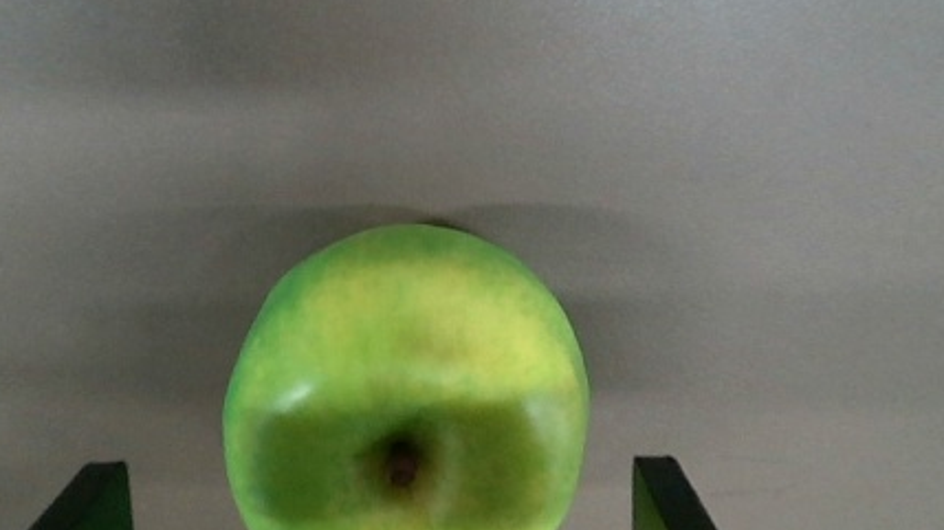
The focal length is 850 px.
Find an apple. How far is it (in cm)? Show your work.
Position in the image: (408, 416)
Edges: (227, 385), (585, 445)
Span in pixels = √((585 − 227)² + (445 − 385)²) = 363 px
Actual span ≈ 7.3 cm
Distance from the camera = focal length × actual span / span in pixels = 850 × 7.3 / 363 = 17.1 cm
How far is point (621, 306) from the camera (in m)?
0.223
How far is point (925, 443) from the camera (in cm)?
23.0
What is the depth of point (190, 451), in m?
0.237
